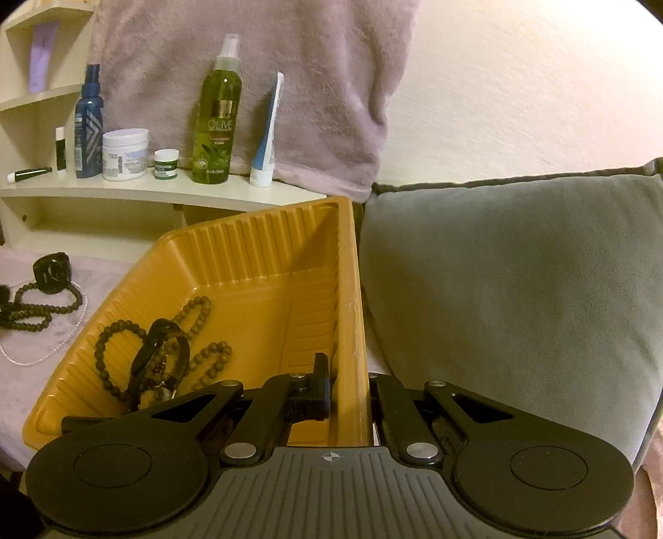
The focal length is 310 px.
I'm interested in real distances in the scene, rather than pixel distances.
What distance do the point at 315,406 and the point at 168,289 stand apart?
22.5 centimetres

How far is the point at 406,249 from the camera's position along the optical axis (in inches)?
11.44

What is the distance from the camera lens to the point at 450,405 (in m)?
0.07

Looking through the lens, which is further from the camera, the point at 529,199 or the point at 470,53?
the point at 470,53

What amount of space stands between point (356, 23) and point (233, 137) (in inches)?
8.16

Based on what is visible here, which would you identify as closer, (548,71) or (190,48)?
(190,48)

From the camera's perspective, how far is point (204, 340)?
0.757 feet

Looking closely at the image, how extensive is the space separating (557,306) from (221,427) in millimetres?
203

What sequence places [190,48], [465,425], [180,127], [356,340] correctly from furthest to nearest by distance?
1. [180,127]
2. [190,48]
3. [356,340]
4. [465,425]

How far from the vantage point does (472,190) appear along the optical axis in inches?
10.50

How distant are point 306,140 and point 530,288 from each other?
300 millimetres

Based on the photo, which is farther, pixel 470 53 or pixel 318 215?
pixel 470 53

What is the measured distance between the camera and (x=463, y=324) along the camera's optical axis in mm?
221

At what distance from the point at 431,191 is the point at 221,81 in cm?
25.9

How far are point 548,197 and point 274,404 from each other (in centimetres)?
23.5

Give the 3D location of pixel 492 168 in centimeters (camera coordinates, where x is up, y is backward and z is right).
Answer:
(19.2, -43.8, 26.5)

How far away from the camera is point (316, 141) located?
355 mm

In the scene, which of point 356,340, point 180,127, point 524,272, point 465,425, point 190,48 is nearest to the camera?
point 465,425

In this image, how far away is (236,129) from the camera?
1.091ft

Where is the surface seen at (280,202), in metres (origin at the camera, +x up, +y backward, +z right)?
(0.090, -0.329, -0.057)

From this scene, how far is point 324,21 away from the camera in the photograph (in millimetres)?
259

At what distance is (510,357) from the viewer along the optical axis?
18.7 cm

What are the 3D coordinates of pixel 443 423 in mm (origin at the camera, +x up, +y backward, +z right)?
(-34, -69, 28)
